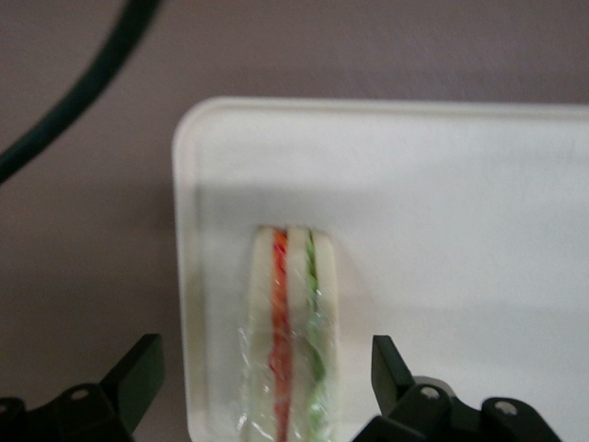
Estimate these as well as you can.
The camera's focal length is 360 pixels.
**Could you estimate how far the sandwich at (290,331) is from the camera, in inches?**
7.3 inches

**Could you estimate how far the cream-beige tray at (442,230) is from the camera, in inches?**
8.7 inches

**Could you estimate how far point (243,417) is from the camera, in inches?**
7.4 inches

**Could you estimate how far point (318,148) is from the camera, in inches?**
8.6 inches

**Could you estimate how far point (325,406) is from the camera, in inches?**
7.3 inches

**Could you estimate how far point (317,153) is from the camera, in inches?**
8.6 inches

